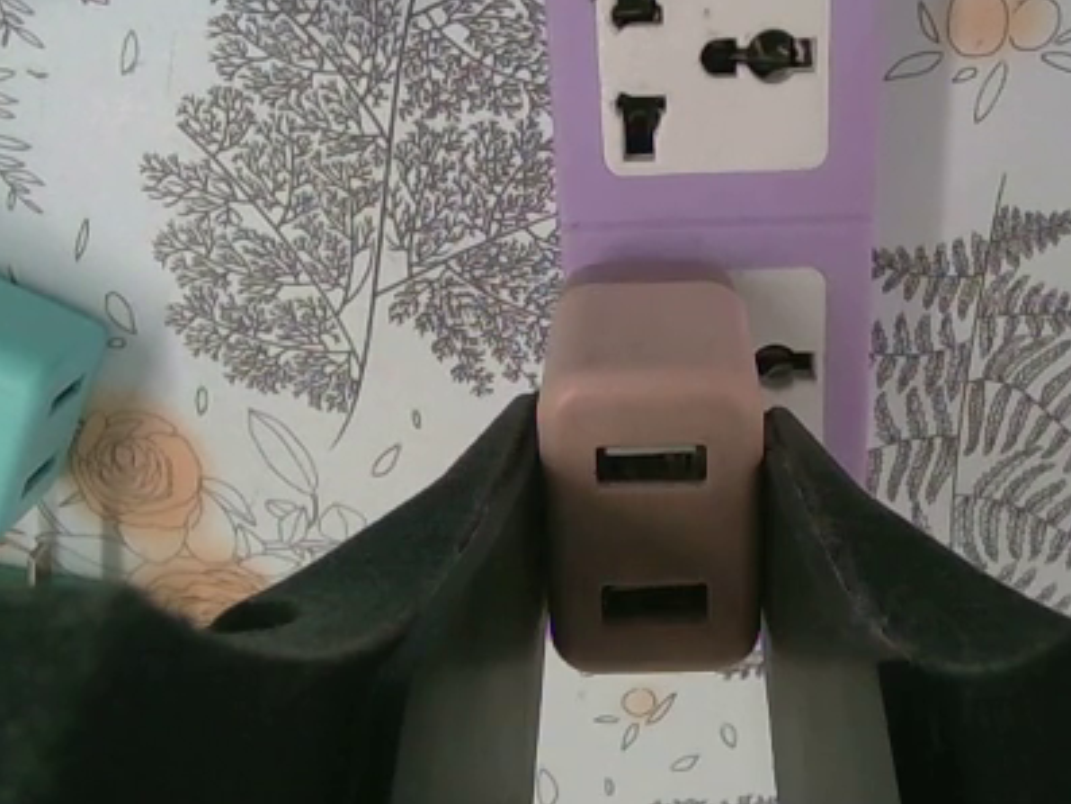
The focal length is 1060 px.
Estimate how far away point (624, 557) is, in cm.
12.6
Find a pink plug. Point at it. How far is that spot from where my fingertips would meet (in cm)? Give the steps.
Where the fingertips would meet: pixel (656, 426), depth ~ 14.9 cm
Pink plug: pixel (654, 370), depth ~ 12.4 cm
Ahead = object depth - fingertip depth = 12.4 - 14.9 = -2.5 cm
Right of the fingertips ~ 0.0 cm
Down from the fingertips ~ -1.0 cm
Total distance = sqrt(ahead**2 + right**2 + down**2) = sqrt((-2.5)**2 + 0.0**2 + (-1.0)**2) = 2.7 cm
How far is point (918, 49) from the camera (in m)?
0.185
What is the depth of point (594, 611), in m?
0.127
